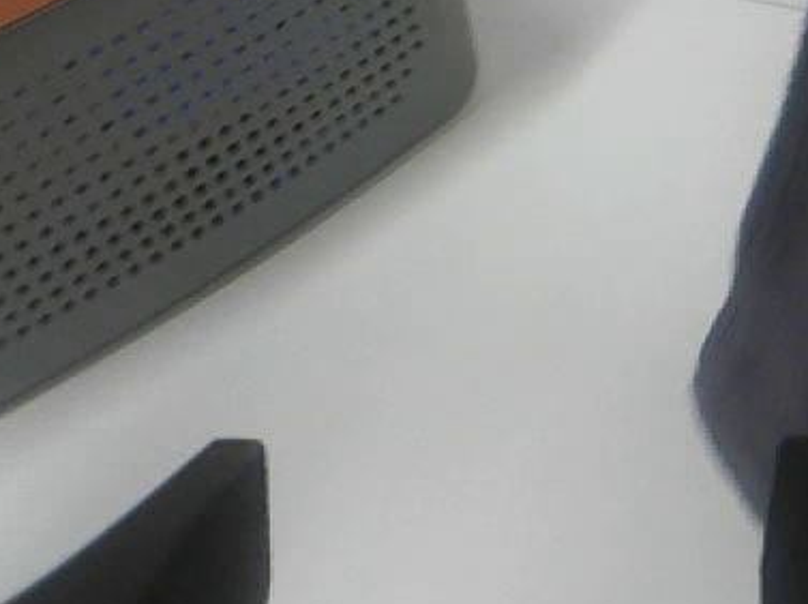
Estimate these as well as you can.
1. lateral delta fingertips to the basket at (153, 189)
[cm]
For the basket at (153, 189): 14.2cm left.
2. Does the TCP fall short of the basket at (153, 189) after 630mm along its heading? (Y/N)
N
